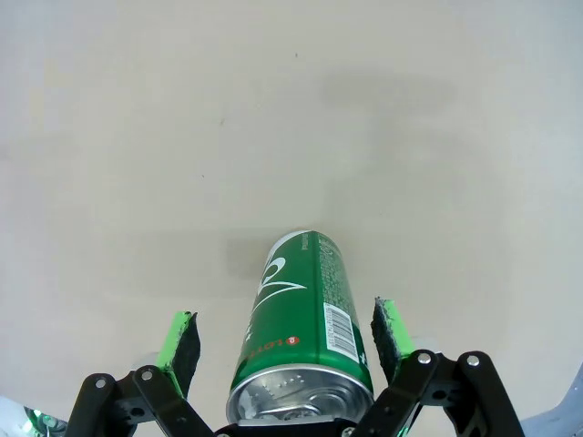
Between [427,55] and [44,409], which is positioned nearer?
[427,55]

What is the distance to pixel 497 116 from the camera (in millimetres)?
164

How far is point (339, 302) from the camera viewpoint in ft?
0.422

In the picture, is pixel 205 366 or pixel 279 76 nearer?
pixel 279 76

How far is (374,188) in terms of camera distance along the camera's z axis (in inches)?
7.65

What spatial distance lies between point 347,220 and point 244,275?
0.082 m

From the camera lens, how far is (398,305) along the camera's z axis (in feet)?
0.690

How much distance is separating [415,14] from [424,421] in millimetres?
304

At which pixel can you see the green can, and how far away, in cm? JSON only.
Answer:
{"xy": [305, 329], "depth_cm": 10.6}

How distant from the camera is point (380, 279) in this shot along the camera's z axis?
0.209 metres

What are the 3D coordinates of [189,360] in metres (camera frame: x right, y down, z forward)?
(-0.037, 0.050, 0.118)

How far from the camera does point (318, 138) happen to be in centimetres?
19.4

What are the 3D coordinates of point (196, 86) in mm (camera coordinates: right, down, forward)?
(-60, -95, 202)

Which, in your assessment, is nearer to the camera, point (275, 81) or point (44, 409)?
point (275, 81)

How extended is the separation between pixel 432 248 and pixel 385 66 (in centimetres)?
11.4

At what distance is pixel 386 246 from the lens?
20.2 cm

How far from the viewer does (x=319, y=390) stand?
0.090 m

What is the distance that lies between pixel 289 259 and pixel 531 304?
17.9 cm
